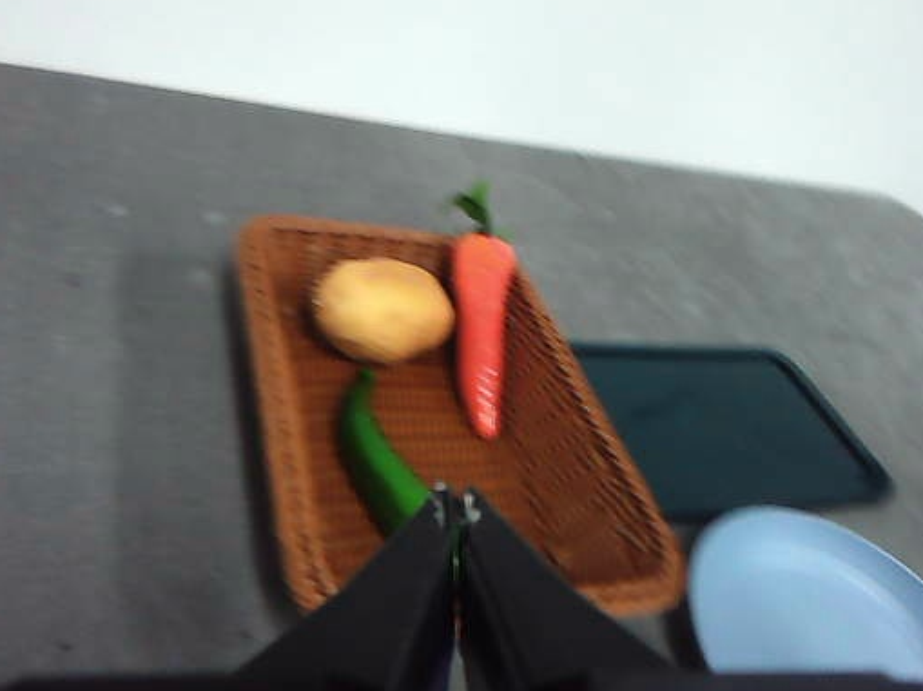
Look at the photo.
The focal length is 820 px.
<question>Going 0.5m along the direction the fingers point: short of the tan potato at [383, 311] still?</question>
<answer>No</answer>
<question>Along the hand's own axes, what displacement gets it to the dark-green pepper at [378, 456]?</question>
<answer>0.040m to the left; 0.128m down; 0.262m forward</answer>
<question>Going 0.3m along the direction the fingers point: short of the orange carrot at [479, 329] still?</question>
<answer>Yes</answer>
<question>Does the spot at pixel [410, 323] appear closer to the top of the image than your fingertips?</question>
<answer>Yes</answer>
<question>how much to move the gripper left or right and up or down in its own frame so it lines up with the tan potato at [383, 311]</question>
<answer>0.042m to the left; 0.073m down</answer>
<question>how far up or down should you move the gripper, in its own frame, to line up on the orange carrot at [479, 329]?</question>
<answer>0.095m down</answer>
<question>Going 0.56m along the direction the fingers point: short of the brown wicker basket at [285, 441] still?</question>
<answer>No</answer>
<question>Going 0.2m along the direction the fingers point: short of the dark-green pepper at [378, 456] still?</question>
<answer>Yes</answer>
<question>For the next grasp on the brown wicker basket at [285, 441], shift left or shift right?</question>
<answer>left</answer>
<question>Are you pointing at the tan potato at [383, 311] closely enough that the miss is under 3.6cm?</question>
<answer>No</answer>
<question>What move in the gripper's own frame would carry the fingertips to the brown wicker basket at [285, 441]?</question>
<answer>0.079m to the left; 0.101m down; 0.226m forward</answer>
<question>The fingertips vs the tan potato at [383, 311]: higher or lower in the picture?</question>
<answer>Lower</answer>
